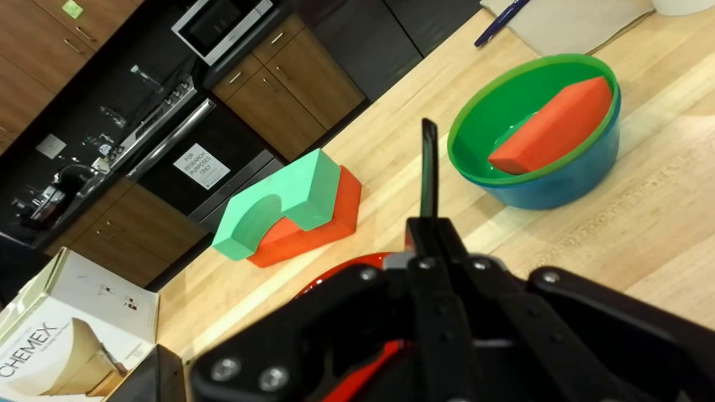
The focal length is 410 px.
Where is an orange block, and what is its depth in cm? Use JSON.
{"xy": [556, 128], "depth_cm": 26.6}
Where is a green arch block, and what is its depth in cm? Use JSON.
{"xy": [304, 186], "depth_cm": 40.3}
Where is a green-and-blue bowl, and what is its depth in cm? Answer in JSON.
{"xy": [564, 182], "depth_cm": 26.9}
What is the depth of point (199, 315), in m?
0.540
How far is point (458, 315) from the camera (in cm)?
9.4
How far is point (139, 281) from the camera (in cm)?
325.5
